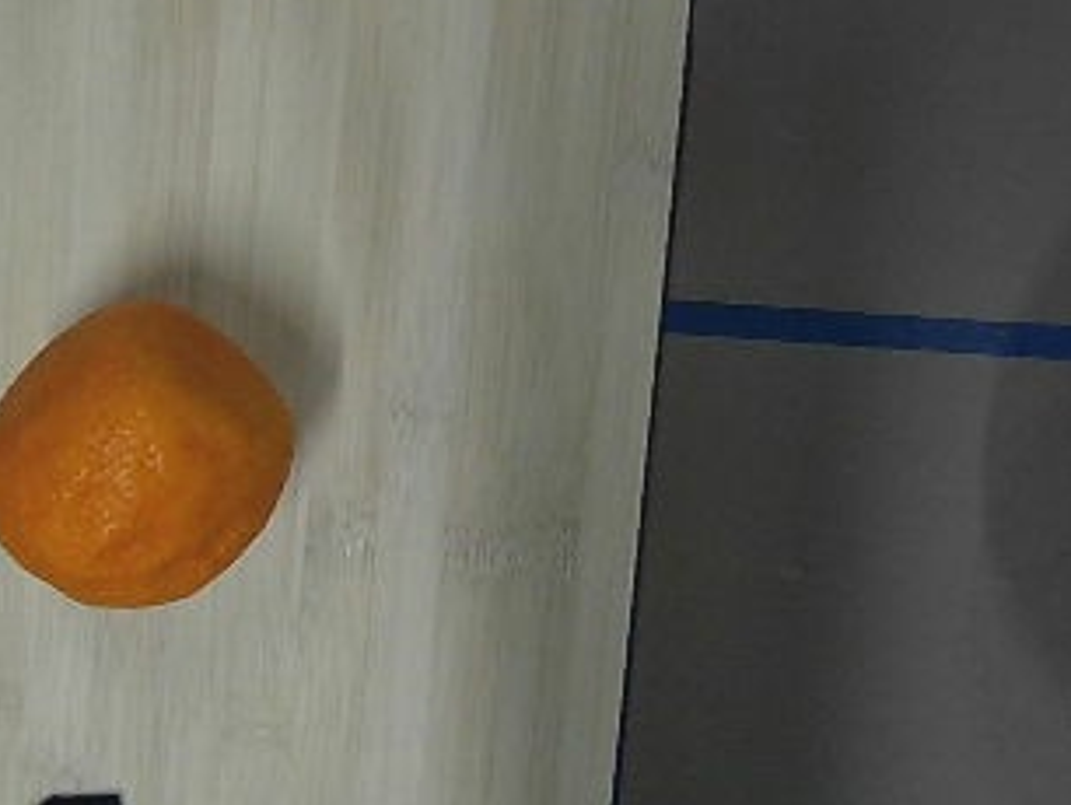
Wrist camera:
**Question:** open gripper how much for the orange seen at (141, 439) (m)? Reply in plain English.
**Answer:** Side to side, the width of the orange seen at (141, 439) is about 0.077 m.

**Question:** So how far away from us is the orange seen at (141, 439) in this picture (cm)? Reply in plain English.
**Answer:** The camera is separated from the orange seen at (141, 439) by 38.9 cm.

